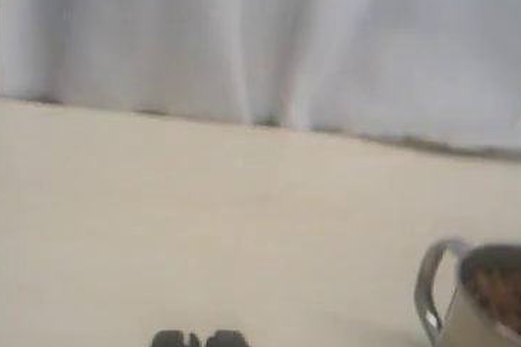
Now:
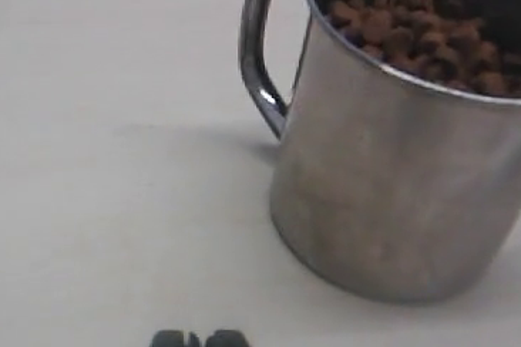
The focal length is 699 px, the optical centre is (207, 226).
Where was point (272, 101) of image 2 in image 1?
[434, 322]
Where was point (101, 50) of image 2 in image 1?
[325, 262]
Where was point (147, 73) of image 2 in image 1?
[353, 283]
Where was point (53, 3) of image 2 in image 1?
[297, 225]
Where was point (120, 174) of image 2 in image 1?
out of view
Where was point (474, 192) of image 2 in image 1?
out of view
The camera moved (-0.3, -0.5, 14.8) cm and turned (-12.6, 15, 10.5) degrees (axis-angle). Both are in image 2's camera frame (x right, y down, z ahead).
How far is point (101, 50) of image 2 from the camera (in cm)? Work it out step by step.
Same point in image 1: (325, 262)
Lens distortion: small
Without the rotation = (325, 262) rotated by (12.6, -15, -10.5) degrees = (132, 102)
Disparity in y = 102 − 50 = 52 px
Pixels from centre = 102 − 226 = -124 px
Depth = (focal length × move down − pixels from centre × move ahead) ÷ disparity = (699 × (-0.5) − (-124) × 14.8) ÷ 52 = (-349.5 − (-1835.2)) ÷ 52 = 1485.7 ÷ 52 = 28.6 cm
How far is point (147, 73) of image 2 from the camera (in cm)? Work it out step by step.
Same point in image 1: (353, 283)
Lens distortion: small
Without the rotation = (353, 283) rotated by (12.6, -15, -10.5) degrees = (162, 118)
Disparity in y = 118 − 73 = 45 px
Pixels from centre = 118 − 226 = -108 px
Depth = (focal length × move down − pixels from centre × move ahead) ÷ disparity = (699 × (-0.5) − (-108) × 14.8) ÷ 45 = (-349.5 − (-1598.4)) ÷ 45 = 1248.9 ÷ 45 = 27.8 cm
